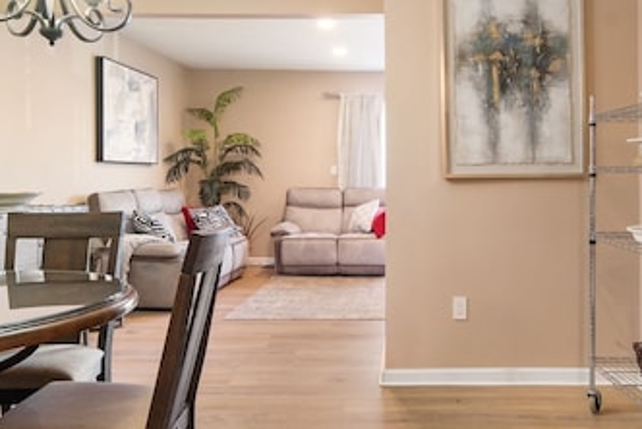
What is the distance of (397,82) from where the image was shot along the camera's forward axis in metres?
2.96

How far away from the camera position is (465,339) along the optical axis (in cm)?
304

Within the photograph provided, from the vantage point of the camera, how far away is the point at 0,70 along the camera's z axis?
3.93 metres

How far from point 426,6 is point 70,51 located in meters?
3.12

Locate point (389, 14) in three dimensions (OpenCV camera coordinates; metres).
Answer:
(0.36, -1.04, 2.93)

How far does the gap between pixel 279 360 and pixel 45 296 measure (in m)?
2.00

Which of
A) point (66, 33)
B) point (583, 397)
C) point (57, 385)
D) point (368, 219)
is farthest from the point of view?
point (368, 219)

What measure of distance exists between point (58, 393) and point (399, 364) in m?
1.76

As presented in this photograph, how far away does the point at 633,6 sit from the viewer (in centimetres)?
280

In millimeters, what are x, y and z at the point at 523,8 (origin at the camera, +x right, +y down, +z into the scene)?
(1041, -1058, 2842)

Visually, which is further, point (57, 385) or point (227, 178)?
point (227, 178)

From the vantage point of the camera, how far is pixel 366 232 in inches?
264

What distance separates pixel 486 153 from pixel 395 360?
1.16 meters

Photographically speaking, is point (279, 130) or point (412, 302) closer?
point (412, 302)

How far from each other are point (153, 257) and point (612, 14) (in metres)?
3.82

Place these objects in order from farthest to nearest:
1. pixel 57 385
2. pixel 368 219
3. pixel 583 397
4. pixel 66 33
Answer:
pixel 368 219
pixel 66 33
pixel 583 397
pixel 57 385

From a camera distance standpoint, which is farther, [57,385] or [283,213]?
[283,213]

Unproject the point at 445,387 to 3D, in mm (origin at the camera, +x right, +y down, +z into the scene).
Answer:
(647, 871, 3024)

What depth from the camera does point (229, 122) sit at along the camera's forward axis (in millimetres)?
7579

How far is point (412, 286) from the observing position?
3046mm

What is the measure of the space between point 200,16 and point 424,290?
2.30 meters

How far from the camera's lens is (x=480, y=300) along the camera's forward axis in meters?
3.01

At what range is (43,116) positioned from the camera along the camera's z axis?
4420 mm
